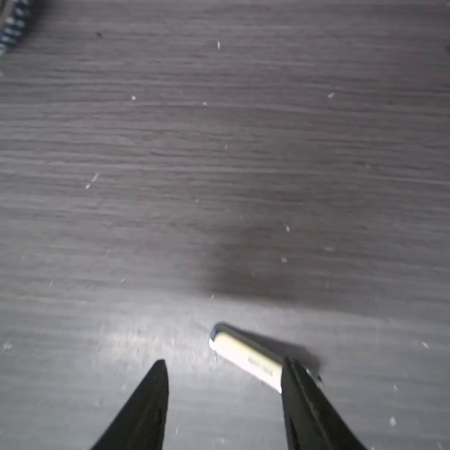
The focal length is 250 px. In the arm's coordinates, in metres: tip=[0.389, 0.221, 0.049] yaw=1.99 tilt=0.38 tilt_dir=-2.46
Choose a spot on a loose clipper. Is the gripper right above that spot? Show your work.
Loose clipper: pixel (245, 360)
Where the gripper would land: (243, 326)
Error right in the picture ~ 0.001 m
Error up in the picture ~ -0.015 m
Picture right, in the arm's axes = (cos(yaw), sin(yaw)) = (cos(1.99), sin(1.99)) = (-0.407, 0.913)
Picture up, in the arm's axes = (-sin(yaw), cos(yaw)) = (-0.913, -0.407)
Move = error right * picture right + error up * picture up = 0.001 * (-0.407, 0.913) + (-0.015) * (-0.913, -0.407) = (0.013, 0.007) m
Goal = tip + move = (0.389, 0.221) + (0.013, 0.007) = (0.402, 0.228) m
Length of the move = sqrt(0.013**2 + 0.007**2) = 0.015 m
Lined up (within 0.02 m)? 0.015 < 0.02, so yes
